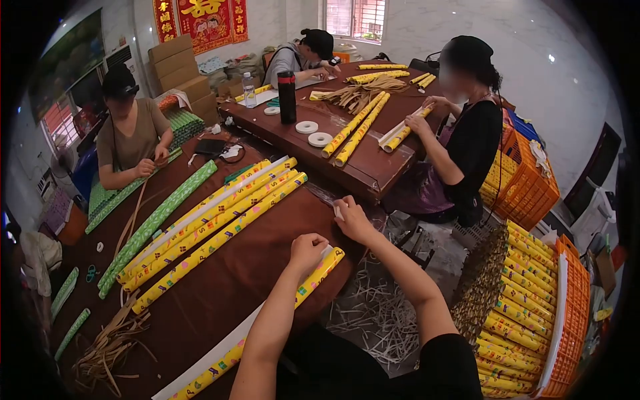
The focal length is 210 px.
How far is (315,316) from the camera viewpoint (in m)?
0.44

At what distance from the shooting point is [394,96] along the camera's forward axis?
1.04 meters

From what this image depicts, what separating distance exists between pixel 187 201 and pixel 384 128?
0.81 m

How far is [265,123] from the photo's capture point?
30.81 inches

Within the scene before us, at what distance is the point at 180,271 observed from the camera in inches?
16.76

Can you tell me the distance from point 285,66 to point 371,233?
1.08 m

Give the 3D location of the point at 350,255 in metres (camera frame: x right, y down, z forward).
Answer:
(0.079, 0.139, 0.508)

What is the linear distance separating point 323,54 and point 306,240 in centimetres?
111.2

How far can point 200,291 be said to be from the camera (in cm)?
40.3

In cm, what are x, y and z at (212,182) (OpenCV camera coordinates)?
(-39.1, -6.6, 67.1)

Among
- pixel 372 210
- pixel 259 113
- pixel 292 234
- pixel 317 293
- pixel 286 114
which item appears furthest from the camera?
pixel 259 113

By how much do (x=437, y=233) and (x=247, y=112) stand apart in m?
1.06

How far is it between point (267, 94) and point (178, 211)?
758mm

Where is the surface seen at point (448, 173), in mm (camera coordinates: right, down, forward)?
(402, -86, 545)

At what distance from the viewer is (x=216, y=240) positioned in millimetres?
498

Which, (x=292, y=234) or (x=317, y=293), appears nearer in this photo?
(x=317, y=293)

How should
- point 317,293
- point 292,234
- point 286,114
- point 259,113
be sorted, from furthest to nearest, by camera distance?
point 259,113, point 286,114, point 292,234, point 317,293

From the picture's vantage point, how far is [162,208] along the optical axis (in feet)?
1.83

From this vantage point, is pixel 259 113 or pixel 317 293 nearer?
pixel 317 293

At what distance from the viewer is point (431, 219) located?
850 mm

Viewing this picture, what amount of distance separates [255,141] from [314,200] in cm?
41.6

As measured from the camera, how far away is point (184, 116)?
4.269ft
